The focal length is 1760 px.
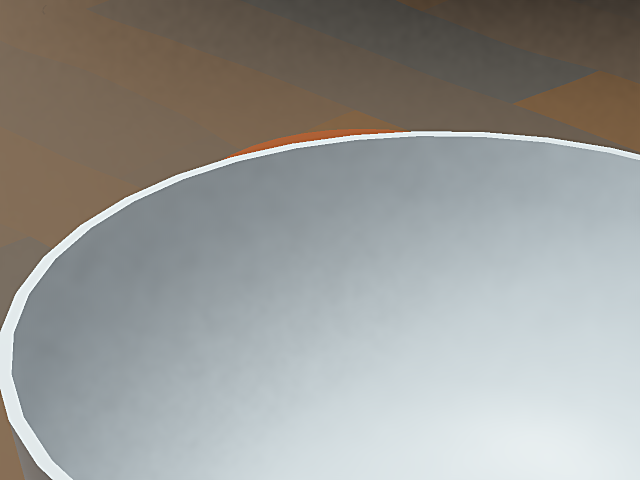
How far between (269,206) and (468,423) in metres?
0.077

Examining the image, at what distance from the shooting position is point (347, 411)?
46.1cm

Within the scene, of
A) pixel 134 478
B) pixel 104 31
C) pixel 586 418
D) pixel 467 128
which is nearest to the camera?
pixel 134 478

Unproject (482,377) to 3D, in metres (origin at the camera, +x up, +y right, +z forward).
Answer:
(-0.036, 0.043, 0.467)

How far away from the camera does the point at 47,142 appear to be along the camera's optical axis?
2.120 ft

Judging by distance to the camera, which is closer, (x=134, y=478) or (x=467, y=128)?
(x=134, y=478)

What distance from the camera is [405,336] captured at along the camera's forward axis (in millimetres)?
470

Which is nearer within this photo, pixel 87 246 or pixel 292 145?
pixel 87 246

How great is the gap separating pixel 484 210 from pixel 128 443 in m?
0.116

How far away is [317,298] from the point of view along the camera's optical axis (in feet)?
1.531

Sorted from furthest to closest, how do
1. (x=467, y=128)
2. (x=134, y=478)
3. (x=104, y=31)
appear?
(x=104, y=31) > (x=467, y=128) > (x=134, y=478)

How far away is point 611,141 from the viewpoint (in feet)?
2.109

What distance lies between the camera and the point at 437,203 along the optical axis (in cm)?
47.0

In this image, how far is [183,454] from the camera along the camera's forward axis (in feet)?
1.421

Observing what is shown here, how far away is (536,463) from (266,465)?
7.0 centimetres

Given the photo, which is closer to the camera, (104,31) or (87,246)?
(87,246)

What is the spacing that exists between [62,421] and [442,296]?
11.9 centimetres

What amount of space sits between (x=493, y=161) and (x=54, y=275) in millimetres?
126

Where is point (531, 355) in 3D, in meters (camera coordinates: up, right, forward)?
(-0.031, 0.056, 0.465)

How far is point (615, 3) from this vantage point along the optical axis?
2.520ft

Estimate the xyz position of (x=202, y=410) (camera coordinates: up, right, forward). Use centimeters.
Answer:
(-4.3, -3.0, 44.3)

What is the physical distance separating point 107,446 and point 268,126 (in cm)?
26.2

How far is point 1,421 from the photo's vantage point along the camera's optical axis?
0.485m
